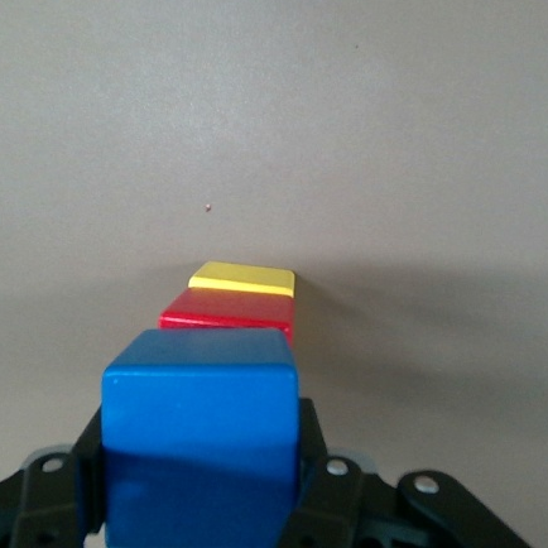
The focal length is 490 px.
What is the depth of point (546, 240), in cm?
25.5
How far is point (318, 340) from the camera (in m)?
0.274
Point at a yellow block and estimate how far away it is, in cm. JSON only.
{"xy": [241, 279], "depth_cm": 23.5}
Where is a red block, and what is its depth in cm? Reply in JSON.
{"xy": [226, 312], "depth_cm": 18.1}
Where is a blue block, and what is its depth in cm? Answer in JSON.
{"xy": [197, 428], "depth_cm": 12.1}
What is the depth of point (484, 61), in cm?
24.7
